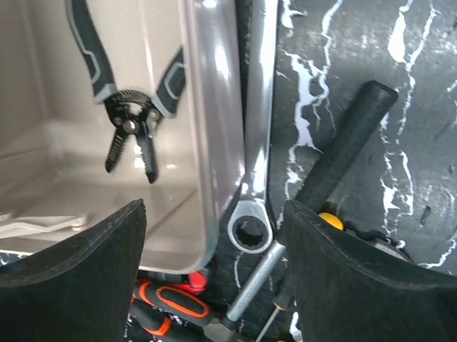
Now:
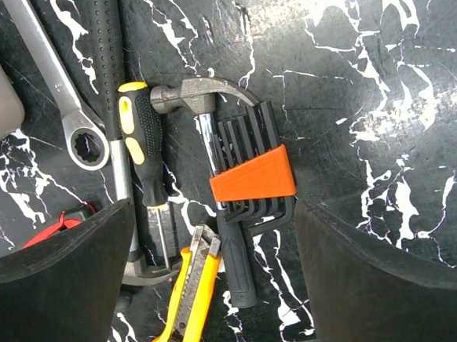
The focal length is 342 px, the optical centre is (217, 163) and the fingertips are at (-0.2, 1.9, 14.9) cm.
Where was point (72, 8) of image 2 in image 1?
[314, 121]
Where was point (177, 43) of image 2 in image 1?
[389, 207]
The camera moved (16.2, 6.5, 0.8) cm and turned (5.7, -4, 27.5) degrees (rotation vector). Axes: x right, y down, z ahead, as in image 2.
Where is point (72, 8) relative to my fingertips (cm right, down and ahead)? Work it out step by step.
Match in image 1: (314, 121)
Lens distortion: small
Without the rotation = (314, 121) rotated by (-5.7, 4, -27.5) degrees = (315, 108)
Parallax in x = 315 − 72 = 243 px
Pixels from centre = 315 − 217 = 98 px
Depth = (focal length × move right − pixels from centre × move ahead) ÷ parallax = (342 × 16.2 − 98 × 0.8) ÷ 243 = (5540.4 − 78.4) ÷ 243 = 5462 ÷ 243 = 22.5 cm
Right of the camera ≈ -9.6 cm
Down from the camera ≈ -10.4 cm
Offset = (right, down, depth) − fingertips = (-9.6, -10.4, 22.5) − (-0.2, 1.9, 14.9) = (-9.4, -12.3, 7.6) cm
Between the fingers? no
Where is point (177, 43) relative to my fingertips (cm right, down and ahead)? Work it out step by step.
Match in image 1: (389, 207)
Lens distortion: small
Without the rotation = (389, 207) rotated by (-5.7, 4, -27.5) degrees = (429, 148)
Parallax in x = 429 − 177 = 252 px
Pixels from centre = 429 − 217 = 212 px
Depth = (focal length × move right − pixels from centre × move ahead) ÷ parallax = (342 × 16.2 − 212 × 0.8) ÷ 252 = (5540.4 − 169.6) ÷ 252 = 5370.8 ÷ 252 = 21.3 cm
Right of the camera = (x − centre x) × depth ÷ focal length = (177 − 217) × 21.3 ÷ 342 = -2.5 cm
Down from the camera = (y − centre y) × depth ÷ focal length = (43 − 163) × 21.3 ÷ 342 = -7.5 cm
Offset = (right, down, depth) − fingertips = (-2.5, -7.5, 21.3) − (-0.2, 1.9, 14.9) = (-2.3, -9.4, 6.4) cm
Between the fingers? no
